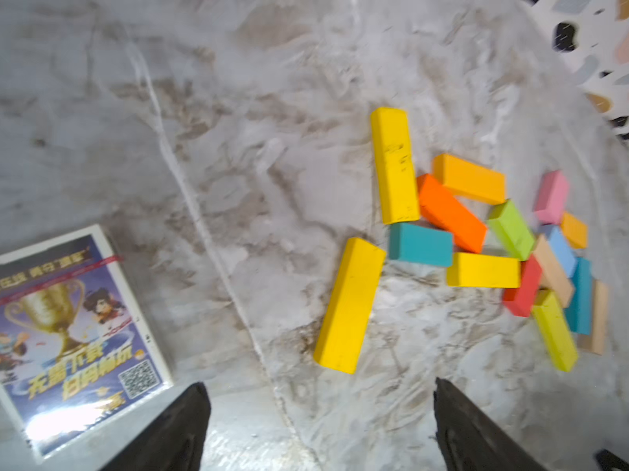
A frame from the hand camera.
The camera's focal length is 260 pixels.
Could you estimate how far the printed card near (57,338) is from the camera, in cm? It's about 13cm away.
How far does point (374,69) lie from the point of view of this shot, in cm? That's 24cm.
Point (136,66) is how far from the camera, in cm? 17cm.
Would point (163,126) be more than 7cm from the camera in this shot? Yep
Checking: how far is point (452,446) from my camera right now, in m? I'd estimate 0.08m.
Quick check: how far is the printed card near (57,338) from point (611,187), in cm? Roughly 64cm in a straight line.
